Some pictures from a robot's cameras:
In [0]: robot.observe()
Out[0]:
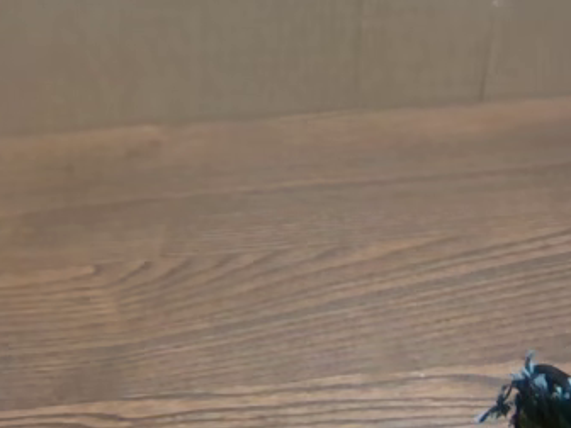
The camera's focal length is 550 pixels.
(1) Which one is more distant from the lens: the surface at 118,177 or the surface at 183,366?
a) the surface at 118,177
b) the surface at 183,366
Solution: a
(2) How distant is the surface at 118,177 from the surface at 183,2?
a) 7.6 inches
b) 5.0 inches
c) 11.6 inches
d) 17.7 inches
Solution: a
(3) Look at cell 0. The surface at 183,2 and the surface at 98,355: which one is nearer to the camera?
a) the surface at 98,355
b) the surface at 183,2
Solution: a
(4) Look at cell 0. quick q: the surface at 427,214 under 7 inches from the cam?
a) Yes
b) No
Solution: b
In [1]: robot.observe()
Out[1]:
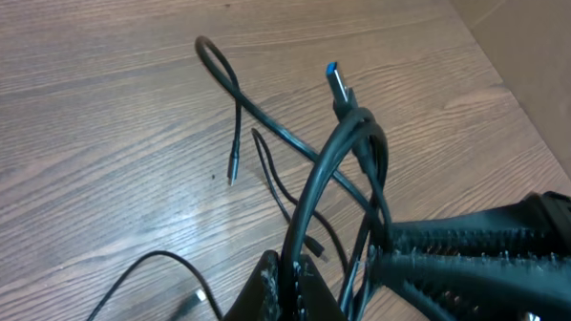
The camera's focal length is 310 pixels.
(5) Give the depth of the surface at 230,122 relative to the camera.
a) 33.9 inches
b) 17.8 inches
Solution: b
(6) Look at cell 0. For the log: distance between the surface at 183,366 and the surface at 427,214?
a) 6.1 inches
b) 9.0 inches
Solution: b
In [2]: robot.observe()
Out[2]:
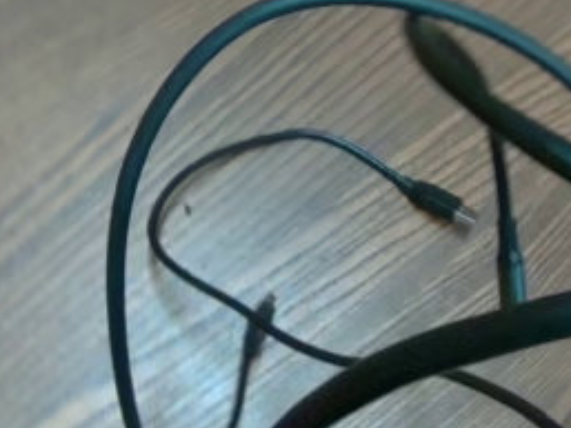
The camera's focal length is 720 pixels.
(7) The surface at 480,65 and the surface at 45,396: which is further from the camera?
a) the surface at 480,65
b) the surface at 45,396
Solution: a
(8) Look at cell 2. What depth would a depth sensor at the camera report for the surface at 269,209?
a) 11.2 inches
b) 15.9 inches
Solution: b
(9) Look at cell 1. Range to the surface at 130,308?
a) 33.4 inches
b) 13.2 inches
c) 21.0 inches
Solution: b
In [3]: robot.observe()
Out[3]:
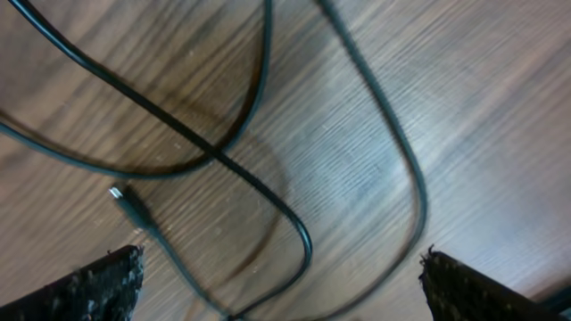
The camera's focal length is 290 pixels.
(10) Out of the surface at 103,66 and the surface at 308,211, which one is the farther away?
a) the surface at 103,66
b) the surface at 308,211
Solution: b
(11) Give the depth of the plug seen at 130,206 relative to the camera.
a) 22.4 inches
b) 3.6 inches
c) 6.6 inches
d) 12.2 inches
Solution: c
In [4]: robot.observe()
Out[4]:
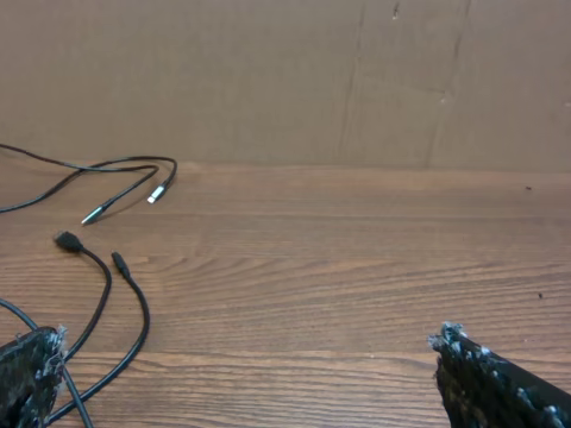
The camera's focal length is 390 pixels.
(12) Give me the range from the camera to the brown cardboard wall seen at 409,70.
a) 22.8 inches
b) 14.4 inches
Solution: a
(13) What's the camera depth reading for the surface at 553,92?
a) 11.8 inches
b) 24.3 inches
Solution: b
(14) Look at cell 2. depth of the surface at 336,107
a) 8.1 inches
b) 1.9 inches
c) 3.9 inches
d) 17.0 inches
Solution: d
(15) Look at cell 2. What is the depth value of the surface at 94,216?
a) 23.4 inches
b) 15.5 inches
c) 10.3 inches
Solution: b
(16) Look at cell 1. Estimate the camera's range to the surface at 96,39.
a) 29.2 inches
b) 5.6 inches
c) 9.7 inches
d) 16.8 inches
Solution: d
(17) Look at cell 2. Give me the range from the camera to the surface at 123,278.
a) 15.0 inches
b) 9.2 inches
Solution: a
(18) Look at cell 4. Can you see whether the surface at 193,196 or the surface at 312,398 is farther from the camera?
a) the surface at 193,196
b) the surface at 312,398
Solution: a
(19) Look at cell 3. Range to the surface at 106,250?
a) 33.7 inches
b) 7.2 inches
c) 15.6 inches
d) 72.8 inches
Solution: b
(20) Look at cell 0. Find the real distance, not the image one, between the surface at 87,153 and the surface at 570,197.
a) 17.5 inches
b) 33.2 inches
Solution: a
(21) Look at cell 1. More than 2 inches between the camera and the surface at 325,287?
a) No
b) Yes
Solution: b
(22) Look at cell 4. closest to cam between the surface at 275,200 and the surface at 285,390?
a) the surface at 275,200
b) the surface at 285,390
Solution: b
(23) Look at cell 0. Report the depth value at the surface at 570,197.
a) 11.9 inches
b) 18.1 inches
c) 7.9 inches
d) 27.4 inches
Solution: b
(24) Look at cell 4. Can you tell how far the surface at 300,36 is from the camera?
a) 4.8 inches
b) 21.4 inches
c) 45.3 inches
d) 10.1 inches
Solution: b
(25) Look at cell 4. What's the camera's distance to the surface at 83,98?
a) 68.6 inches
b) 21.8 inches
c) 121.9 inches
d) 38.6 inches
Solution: b
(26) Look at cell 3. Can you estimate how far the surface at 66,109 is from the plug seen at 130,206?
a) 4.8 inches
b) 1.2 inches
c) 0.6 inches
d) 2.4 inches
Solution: d
